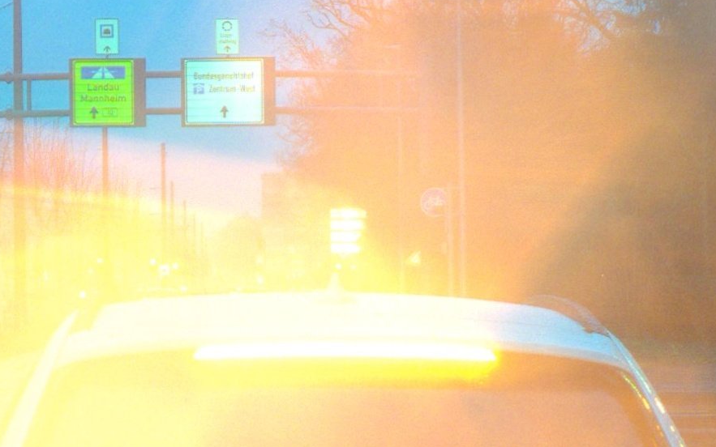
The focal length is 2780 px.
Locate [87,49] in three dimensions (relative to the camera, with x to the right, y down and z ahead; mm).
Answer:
(-6718, -4312, 69174)

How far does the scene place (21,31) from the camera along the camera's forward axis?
68950 millimetres

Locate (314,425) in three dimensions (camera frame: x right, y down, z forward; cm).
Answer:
(-8, 36, 492)

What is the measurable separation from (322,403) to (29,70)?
64.7 m

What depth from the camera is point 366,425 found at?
491 centimetres

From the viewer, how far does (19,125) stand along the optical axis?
6910 cm

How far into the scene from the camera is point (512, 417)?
16.1 ft

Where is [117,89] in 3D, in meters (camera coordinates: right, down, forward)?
(-5.99, -3.32, 69.22)

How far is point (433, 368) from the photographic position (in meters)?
5.16

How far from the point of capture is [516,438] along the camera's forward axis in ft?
16.1

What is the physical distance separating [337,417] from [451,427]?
20 centimetres

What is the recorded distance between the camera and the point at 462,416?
16.1 feet

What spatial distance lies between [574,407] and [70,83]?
6484 centimetres

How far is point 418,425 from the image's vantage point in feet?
16.2

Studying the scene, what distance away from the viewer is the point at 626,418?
4987 mm
